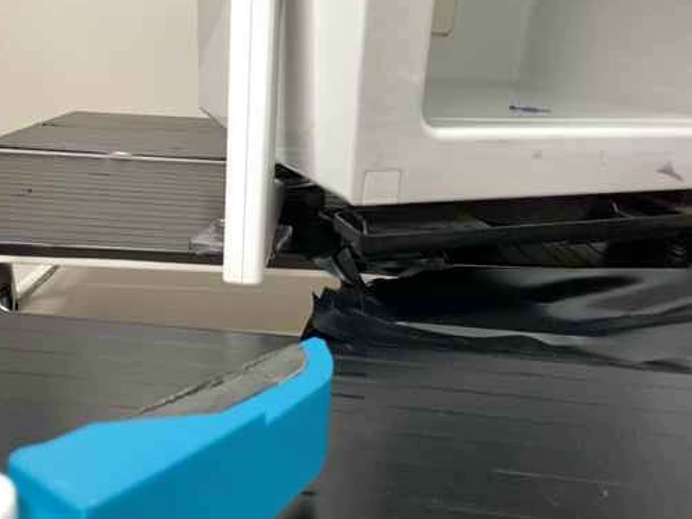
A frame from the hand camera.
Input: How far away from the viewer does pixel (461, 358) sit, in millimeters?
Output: approx. 268 mm
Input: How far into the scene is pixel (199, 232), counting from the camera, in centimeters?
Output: approx. 38.3 cm
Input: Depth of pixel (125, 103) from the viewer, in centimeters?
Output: approx. 105.5 cm
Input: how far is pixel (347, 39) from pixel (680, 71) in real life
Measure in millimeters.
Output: approx. 325 mm
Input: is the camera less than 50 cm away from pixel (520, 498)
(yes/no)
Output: yes
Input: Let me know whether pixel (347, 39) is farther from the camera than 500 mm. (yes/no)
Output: no
